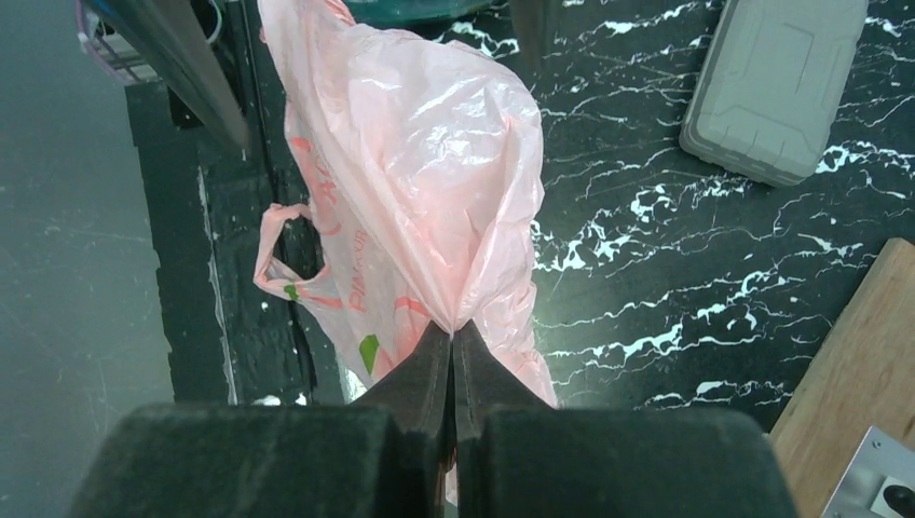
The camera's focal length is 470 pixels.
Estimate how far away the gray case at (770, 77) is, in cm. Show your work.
Real span ≈ 12.4 cm
Edge pixels: (707, 57), (839, 99)
Span in pixels = √((839 − 707)² + (99 − 57)²) = 139 px
Distance from the camera = focal length × real span / span in pixels = 470 × 12.4 / 139 = 41.9 cm
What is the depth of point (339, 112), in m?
0.14
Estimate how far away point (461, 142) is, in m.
0.14
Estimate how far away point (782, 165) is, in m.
0.42
